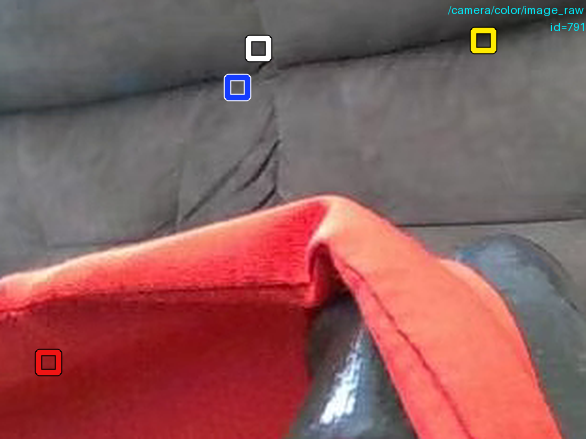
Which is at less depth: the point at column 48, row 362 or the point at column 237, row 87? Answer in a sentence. The point at column 48, row 362 sits closer.
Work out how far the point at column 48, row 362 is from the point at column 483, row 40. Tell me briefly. ~72.5 cm
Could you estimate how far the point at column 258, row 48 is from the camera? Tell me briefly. 89.8 cm.
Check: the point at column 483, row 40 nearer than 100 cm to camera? Yep
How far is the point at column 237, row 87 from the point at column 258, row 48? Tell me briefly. Close to 5.8 cm.
